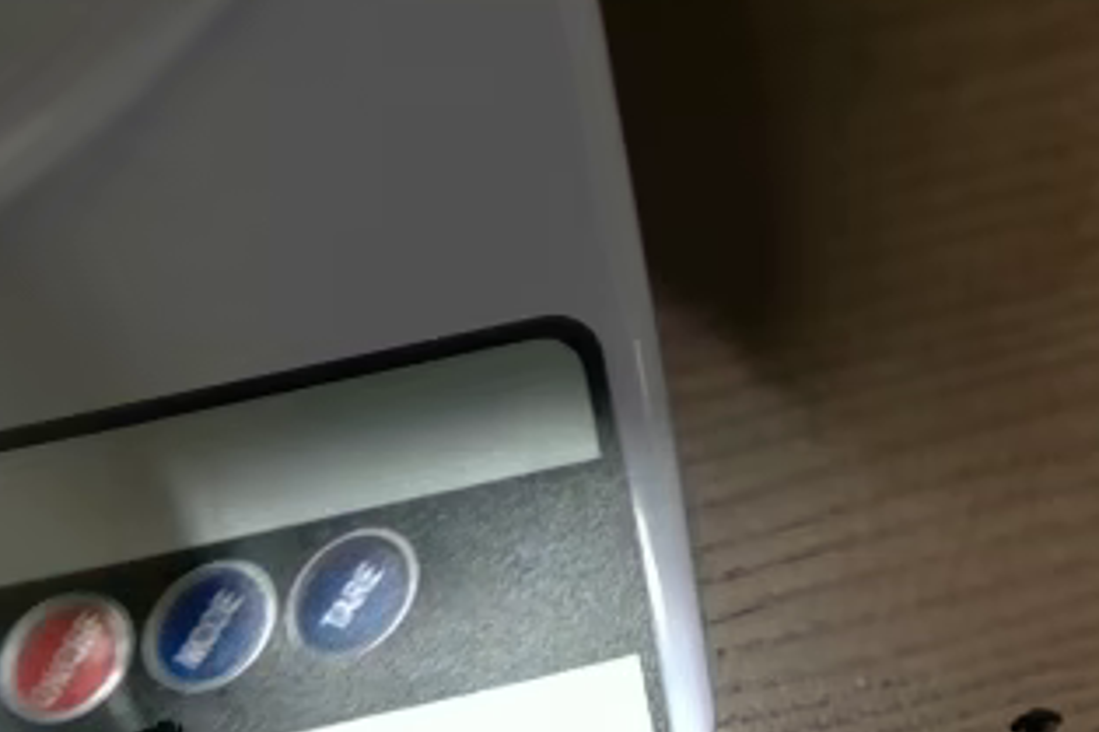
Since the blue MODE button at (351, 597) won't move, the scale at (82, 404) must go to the right in the image to meet it.
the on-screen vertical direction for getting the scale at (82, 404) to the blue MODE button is down
